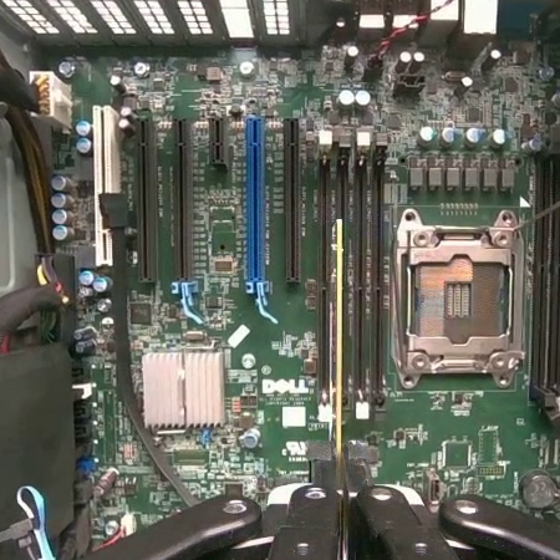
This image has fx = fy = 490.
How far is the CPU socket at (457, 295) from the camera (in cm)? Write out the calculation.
Physical size ≈ 8.4 cm
Opposite edges: (457, 227), (457, 373)
Apparent size = 373 − 227 = 146 px
Depth = focal length × physical size ÷ apparent size = 490 × 8.4 ÷ 146 = 28.2 cm
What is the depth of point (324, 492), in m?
0.112
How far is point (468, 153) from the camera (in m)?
0.279
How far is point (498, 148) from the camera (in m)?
0.280
